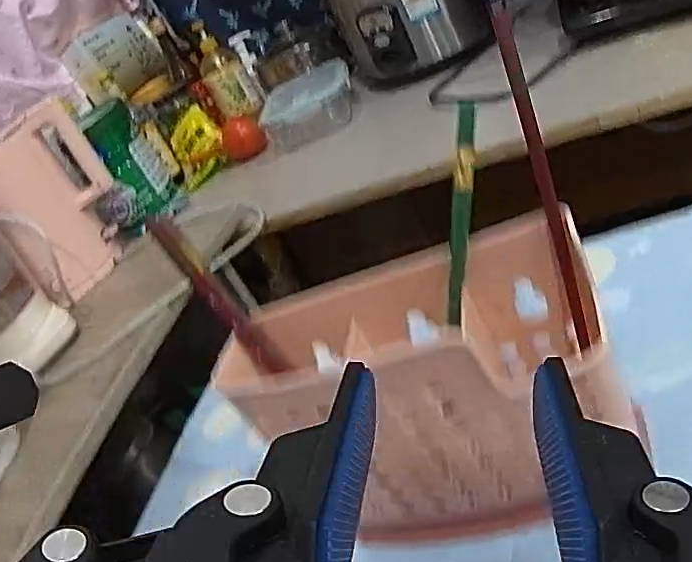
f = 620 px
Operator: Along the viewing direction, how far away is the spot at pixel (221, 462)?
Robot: 0.502 meters.
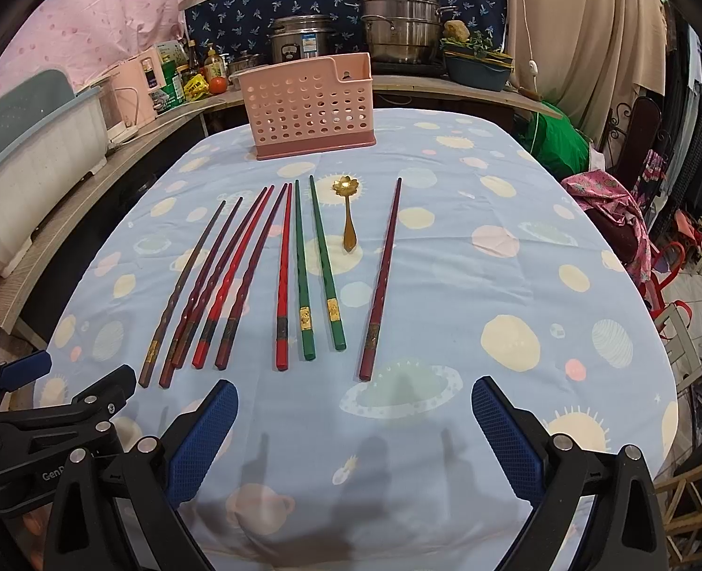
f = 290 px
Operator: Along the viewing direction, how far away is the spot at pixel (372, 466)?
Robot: 0.138 meters.
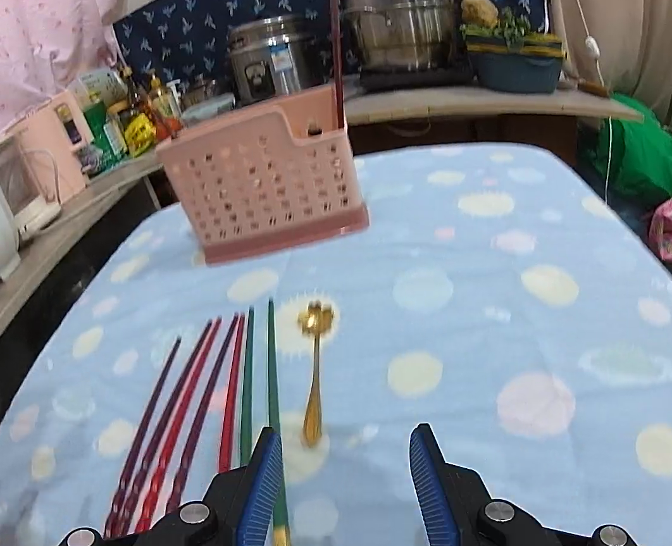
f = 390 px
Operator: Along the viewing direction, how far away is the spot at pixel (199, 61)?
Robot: 1.210 meters.
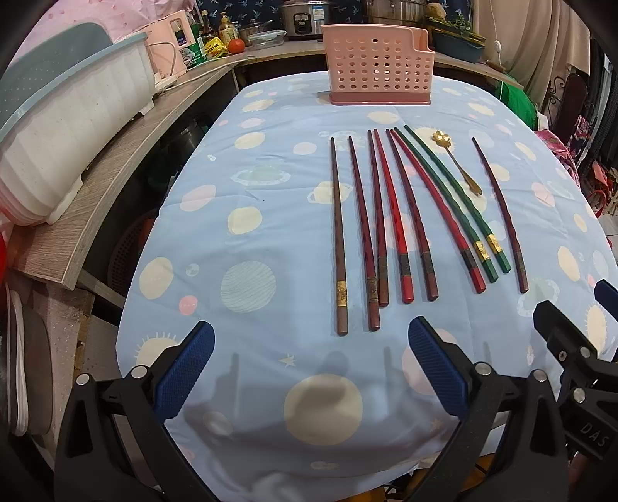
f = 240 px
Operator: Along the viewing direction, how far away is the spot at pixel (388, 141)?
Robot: 0.273 meters.
